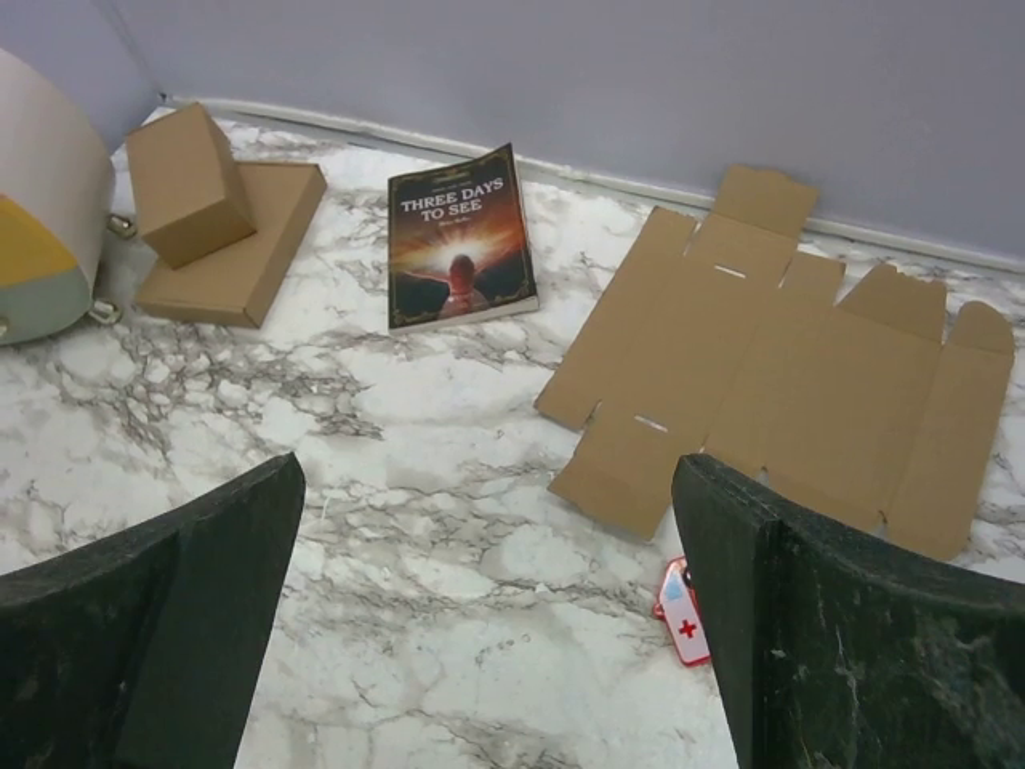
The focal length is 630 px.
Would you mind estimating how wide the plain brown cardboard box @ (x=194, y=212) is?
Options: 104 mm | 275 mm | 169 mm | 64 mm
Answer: 104 mm
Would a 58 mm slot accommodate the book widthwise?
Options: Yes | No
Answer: No
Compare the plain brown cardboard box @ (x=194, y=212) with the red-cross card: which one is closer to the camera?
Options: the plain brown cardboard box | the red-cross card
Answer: the red-cross card
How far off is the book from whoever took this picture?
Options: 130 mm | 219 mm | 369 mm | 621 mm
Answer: 621 mm
